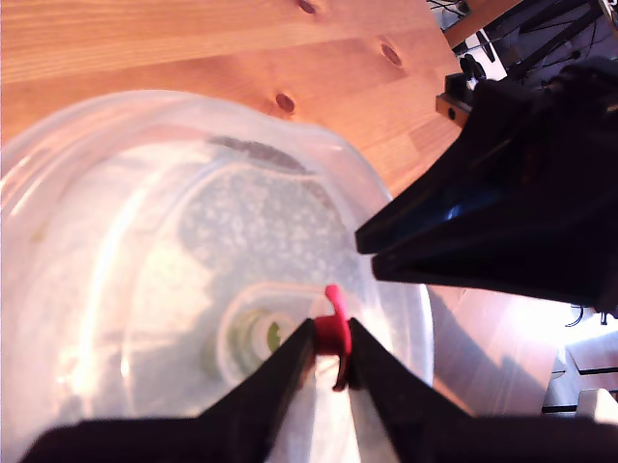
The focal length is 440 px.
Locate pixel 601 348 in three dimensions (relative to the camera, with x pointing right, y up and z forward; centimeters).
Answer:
(187.7, -72.8, 293.2)

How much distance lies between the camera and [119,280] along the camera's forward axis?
172mm

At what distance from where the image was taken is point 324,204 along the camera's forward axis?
10.01 inches

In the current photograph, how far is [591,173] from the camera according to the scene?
13.4 centimetres

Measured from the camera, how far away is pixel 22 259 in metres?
0.147

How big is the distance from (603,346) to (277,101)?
3.399 m

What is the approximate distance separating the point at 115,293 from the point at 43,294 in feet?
0.082

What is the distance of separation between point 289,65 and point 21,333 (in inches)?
9.35

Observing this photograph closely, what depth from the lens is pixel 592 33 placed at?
2.671m

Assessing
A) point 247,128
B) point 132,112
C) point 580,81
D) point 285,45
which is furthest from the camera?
point 285,45

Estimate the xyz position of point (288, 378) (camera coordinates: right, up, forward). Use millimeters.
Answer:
(-7, -30, 93)

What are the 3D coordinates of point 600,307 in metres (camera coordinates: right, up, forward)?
(0.099, -0.024, 0.155)

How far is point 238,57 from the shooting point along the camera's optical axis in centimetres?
27.4

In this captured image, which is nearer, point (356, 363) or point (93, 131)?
point (356, 363)

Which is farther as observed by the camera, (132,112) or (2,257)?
(132,112)

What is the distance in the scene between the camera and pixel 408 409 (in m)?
0.081

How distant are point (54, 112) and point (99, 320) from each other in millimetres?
92

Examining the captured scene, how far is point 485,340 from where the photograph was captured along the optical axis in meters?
0.371

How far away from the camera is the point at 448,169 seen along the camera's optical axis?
166mm

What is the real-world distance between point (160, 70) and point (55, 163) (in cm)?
8.8

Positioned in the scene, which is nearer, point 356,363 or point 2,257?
point 356,363

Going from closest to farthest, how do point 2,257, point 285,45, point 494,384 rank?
point 2,257 < point 285,45 < point 494,384

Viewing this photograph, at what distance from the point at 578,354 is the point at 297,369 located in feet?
10.119
